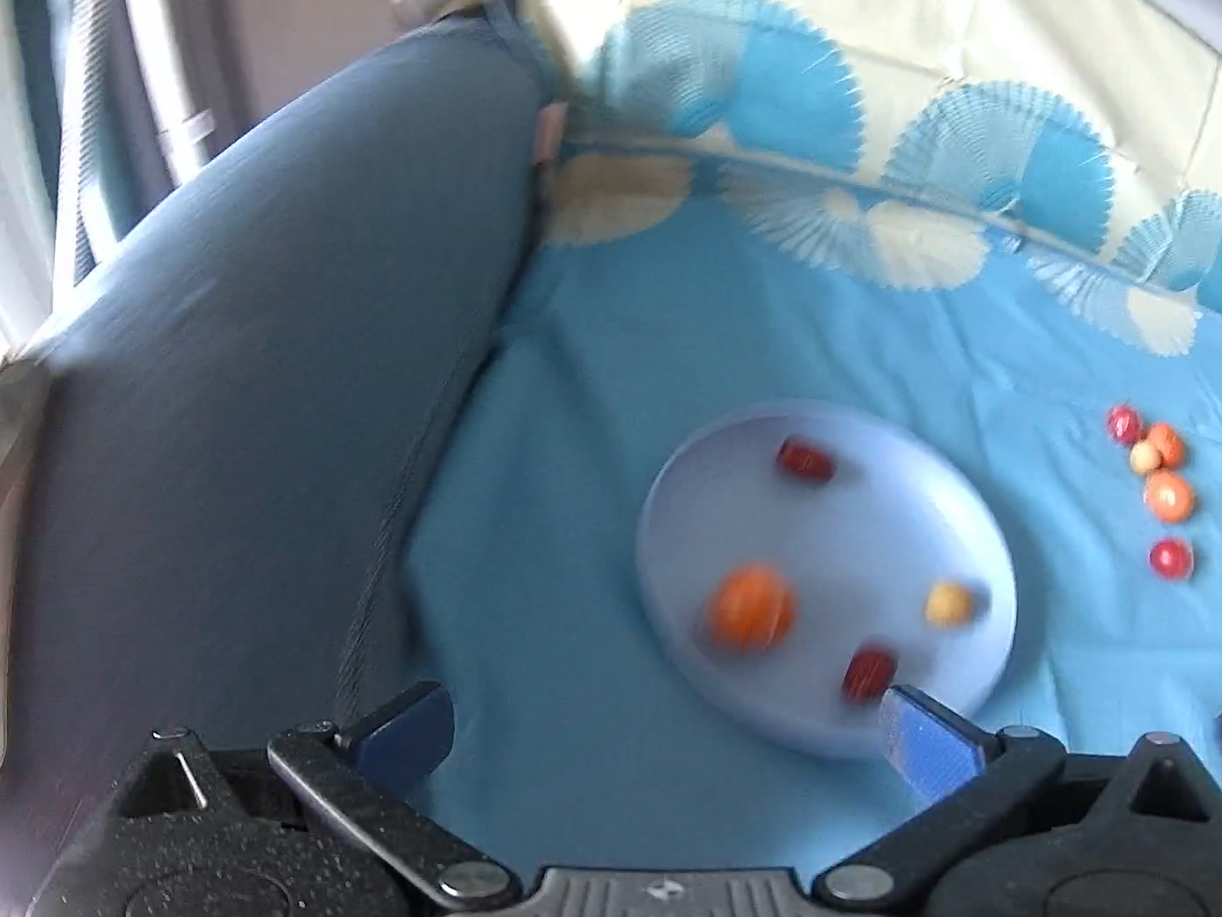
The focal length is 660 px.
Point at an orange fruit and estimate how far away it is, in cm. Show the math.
Position in the image: (749, 609)
Opposite edges: (736, 652), (765, 565)
Size in pixels = √((765 − 736)² + (652 − 565)²) = 92 px
Real size ≈ 4.1 cm
Distance = focal length × real size / size in pixels = 660 × 4.1 / 92 = 29.4 cm
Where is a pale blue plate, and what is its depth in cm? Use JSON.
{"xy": [954, 507], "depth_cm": 35.3}
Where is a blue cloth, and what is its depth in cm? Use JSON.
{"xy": [602, 472], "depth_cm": 36.0}
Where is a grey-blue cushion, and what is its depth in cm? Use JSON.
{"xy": [276, 366], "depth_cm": 21.1}
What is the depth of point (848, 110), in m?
0.50
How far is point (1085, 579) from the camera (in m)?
0.35
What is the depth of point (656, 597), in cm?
29.0
